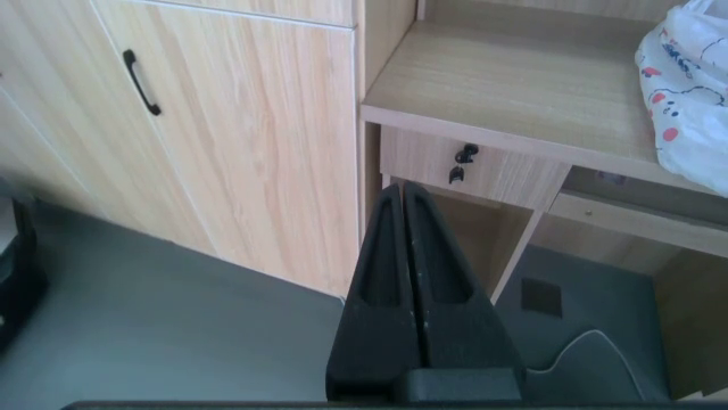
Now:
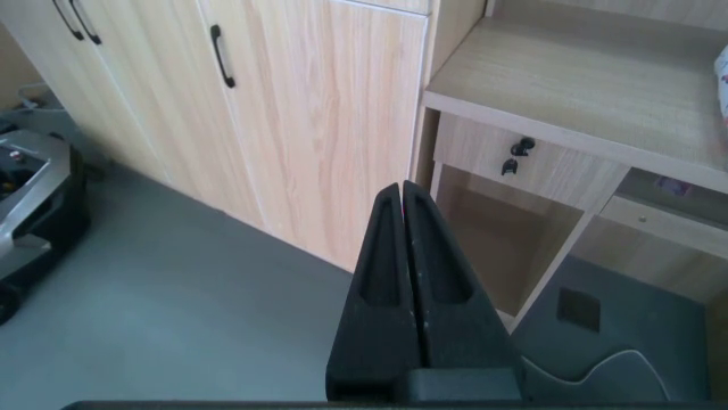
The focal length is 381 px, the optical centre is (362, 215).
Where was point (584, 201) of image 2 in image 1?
[532, 200]
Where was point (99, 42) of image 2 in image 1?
[0, 76]
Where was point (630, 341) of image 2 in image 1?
[591, 322]
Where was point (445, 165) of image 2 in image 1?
[393, 177]
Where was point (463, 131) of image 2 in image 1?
[406, 142]
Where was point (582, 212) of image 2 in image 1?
[532, 211]
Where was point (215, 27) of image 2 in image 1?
[128, 53]
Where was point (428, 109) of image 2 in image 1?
[368, 123]
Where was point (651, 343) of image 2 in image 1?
[609, 321]
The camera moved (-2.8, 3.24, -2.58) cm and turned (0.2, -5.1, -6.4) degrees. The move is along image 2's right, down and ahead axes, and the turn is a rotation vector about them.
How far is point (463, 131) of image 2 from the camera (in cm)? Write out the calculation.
Match in image 1: (406, 142)
Lens distortion: small
Corrected for the turn = (406, 142) rotated by (-0.2, 5.1, 6.4) degrees = (449, 150)
Disparity in y = 150 - 131 = 19 px
Pixels from centre = 150 - 215 = -65 px
Depth = (focal length × move down - pixels from centre × move ahead) / disparity = (381 × 3.24 - (-65) × (-2.58)) / 19 = (1234.44 - 167.7) / 19 = 1066.74 / 19 = 56.1 cm
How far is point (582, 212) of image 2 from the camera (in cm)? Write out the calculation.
Match in image 1: (532, 211)
Lens distortion: small
Corrected for the turn = (532, 211) rotated by (-0.2, 5.1, 6.4) degrees = (574, 234)
Disparity in y = 234 - 212 = 22 px
Pixels from centre = 234 - 215 = 19 px
Depth = (focal length × move down - pixels from centre × move ahead) / disparity = (381 × 3.24 - 19 × (-2.58)) / 22 = (1234.44 - (-49.02)) / 22 = 1283.46 / 22 = 58.3 cm
